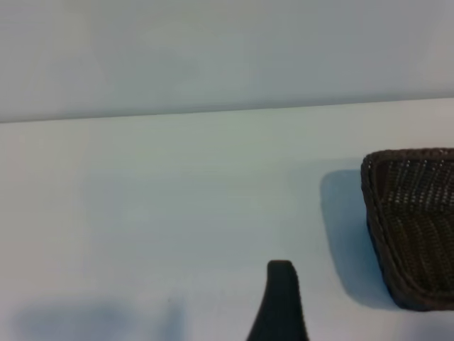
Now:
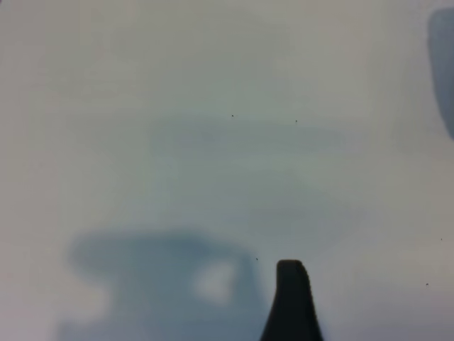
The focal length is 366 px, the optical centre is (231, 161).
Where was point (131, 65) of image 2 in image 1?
[93, 252]
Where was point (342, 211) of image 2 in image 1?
out of view
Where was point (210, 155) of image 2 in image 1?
[164, 331]
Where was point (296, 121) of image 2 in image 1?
[230, 288]
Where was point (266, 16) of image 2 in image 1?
[199, 191]
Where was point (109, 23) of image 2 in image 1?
[71, 212]
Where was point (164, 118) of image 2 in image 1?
[124, 300]
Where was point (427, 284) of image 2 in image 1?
out of view
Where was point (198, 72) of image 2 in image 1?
[149, 251]
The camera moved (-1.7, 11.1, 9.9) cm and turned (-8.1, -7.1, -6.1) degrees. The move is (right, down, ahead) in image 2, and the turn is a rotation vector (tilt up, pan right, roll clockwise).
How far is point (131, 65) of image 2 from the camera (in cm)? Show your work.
Match in image 1: (93, 252)
Lens distortion: small
Corrected for the turn = (93, 252) rotated by (8.1, 7.1, 6.1) degrees = (139, 184)
Shift in y = 184 − 65 = 119 px
Pixels from centre = 184 − 161 = 23 px
Depth = (focal length × move down − pixels from centre × move ahead) ÷ shift = (366 × 11.1 − 23 × 9.9) ÷ 119 = (4062.6 − 227.7) ÷ 119 = 3834.9 ÷ 119 = 32.2 cm
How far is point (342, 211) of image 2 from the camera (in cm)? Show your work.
Match in image 1: out of view, so can't triangulate
Depth by eye ≈ 26.0 cm
